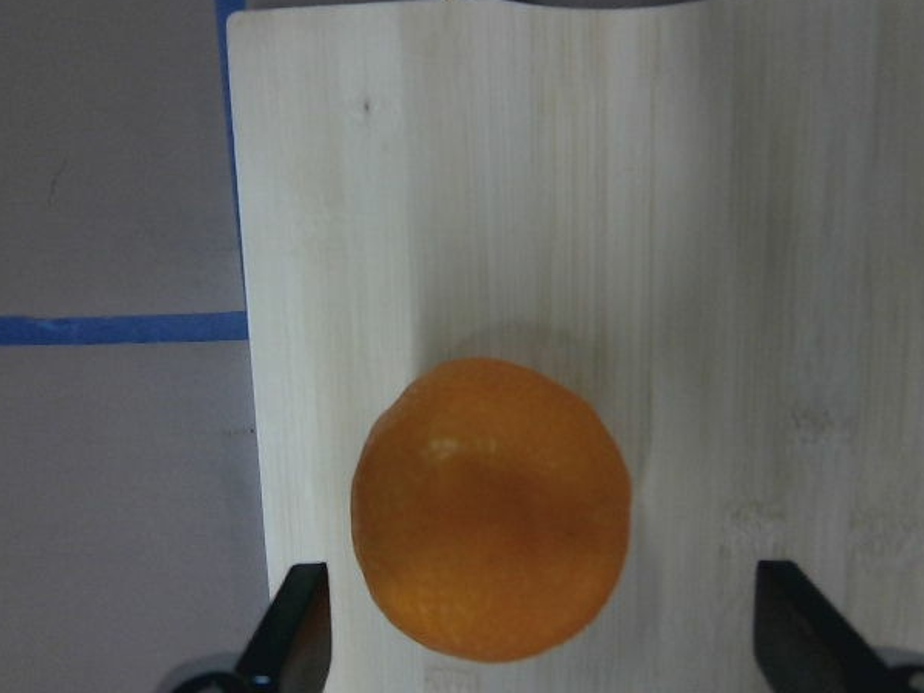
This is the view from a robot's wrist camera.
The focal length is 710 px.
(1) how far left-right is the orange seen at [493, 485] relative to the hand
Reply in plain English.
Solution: 0.010m left.
